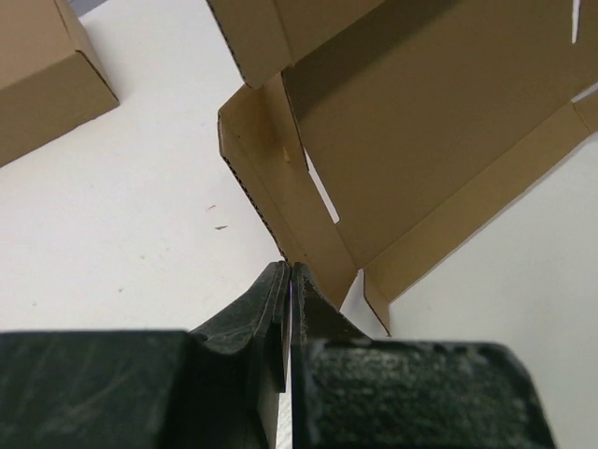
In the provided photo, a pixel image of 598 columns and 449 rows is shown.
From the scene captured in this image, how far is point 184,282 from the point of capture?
0.865ft

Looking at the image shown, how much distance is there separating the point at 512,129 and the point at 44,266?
364 mm

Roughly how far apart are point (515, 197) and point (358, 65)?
15.9 centimetres

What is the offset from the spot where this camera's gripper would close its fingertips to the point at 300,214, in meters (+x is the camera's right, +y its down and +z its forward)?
(0.003, -0.022, 0.018)

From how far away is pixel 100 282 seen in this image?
27.6 centimetres

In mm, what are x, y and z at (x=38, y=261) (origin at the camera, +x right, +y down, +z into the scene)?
(-217, 27, 297)

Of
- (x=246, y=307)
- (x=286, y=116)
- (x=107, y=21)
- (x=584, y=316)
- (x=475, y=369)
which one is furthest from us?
(x=107, y=21)

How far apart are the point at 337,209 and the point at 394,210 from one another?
0.042 metres

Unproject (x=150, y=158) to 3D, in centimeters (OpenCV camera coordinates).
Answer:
(-13.9, -6.4, 33.4)

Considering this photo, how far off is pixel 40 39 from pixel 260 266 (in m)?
0.317

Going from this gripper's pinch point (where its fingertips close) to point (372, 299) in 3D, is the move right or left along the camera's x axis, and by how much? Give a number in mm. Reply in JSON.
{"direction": "right", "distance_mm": 46}

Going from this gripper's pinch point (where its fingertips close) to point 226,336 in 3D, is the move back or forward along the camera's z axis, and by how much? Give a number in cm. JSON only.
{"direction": "back", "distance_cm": 7.5}

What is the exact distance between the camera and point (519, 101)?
0.744ft

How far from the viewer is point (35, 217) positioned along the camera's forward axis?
32.2 cm

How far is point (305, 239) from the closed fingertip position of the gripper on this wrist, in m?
0.026

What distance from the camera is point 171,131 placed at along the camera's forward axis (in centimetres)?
34.7

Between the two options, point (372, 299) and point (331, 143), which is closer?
point (331, 143)

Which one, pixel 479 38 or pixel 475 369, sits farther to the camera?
pixel 479 38

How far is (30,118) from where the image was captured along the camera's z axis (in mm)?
342

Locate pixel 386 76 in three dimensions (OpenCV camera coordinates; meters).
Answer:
(0.039, -0.072, 0.172)

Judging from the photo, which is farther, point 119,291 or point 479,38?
point 119,291

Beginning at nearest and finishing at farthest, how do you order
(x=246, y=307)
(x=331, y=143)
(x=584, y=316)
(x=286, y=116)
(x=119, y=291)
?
(x=246, y=307)
(x=286, y=116)
(x=331, y=143)
(x=584, y=316)
(x=119, y=291)

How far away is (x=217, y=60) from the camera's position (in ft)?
1.289

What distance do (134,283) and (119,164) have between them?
0.423 feet

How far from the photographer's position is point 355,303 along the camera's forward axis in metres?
0.235

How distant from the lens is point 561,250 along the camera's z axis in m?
0.230

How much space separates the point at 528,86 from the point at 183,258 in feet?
0.852
